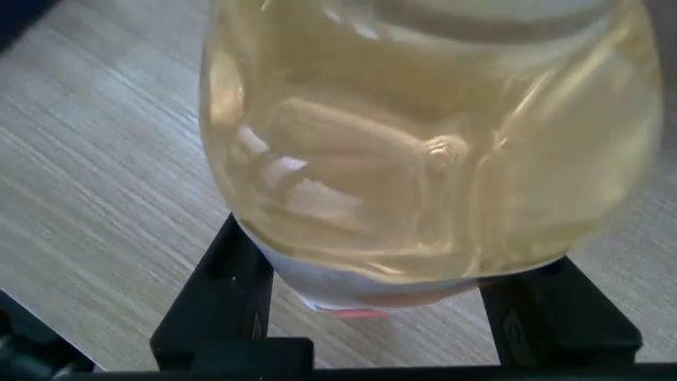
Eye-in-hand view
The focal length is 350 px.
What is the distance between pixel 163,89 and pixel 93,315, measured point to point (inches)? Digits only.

5.7

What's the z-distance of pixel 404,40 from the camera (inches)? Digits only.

7.9

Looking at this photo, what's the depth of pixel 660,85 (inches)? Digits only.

8.7

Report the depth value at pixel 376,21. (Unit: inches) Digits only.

7.9

